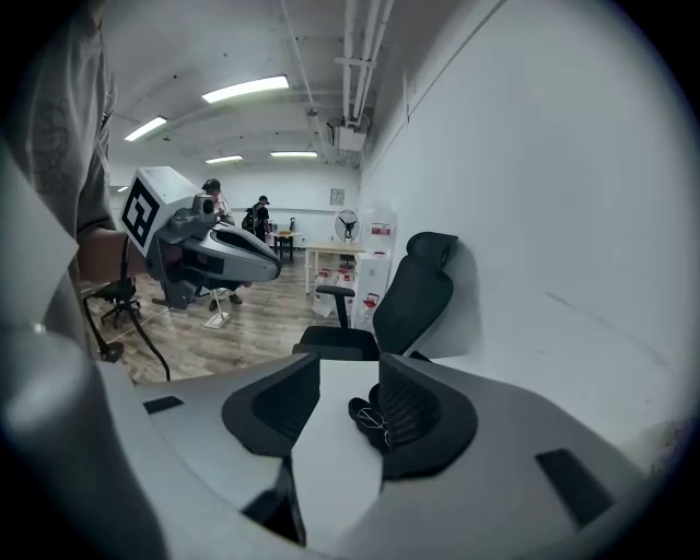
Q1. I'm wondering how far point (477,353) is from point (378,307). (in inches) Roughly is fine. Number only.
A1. 26

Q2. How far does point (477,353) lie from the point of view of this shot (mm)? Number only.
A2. 451

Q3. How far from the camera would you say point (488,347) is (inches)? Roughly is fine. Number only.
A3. 16

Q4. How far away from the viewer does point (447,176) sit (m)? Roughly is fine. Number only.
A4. 0.66

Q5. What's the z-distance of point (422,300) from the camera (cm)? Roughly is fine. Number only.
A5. 63

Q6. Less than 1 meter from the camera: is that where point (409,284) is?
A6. yes

